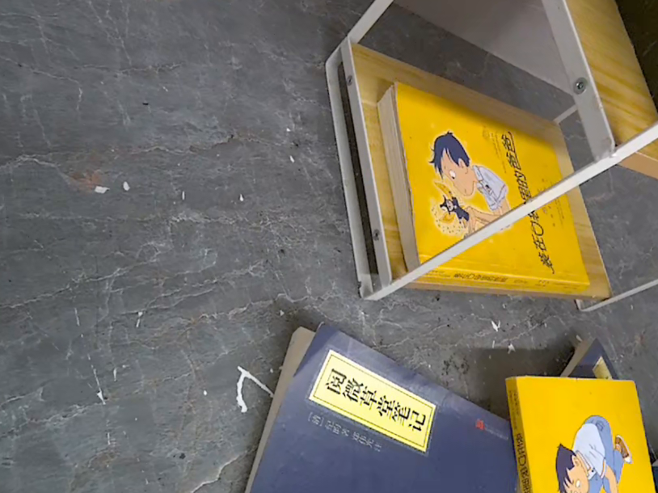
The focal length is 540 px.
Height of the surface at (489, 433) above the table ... 32 millimetres
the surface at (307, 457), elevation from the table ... 17 millimetres
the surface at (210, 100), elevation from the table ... 0 millimetres
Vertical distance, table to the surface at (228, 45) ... 0 millimetres
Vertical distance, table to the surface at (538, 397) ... 47 millimetres
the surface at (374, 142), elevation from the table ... 39 millimetres
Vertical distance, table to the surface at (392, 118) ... 51 millimetres
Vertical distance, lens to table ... 310 millimetres
